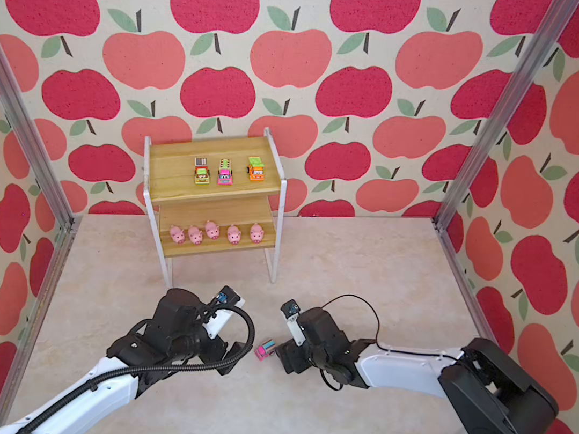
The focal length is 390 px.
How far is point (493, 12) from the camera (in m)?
0.825
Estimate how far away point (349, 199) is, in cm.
122.7
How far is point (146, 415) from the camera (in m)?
0.855
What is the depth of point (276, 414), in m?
0.859
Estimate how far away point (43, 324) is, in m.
1.006
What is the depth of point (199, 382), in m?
0.909
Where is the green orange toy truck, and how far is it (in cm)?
(255, 170), 83.1 cm
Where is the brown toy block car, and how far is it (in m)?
(202, 173), 0.825 m
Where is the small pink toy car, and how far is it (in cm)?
(225, 178), 82.1 cm
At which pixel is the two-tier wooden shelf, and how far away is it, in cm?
(204, 199), 81.6 cm
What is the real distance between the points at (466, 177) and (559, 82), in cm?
32.8
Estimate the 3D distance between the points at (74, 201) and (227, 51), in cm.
65.2
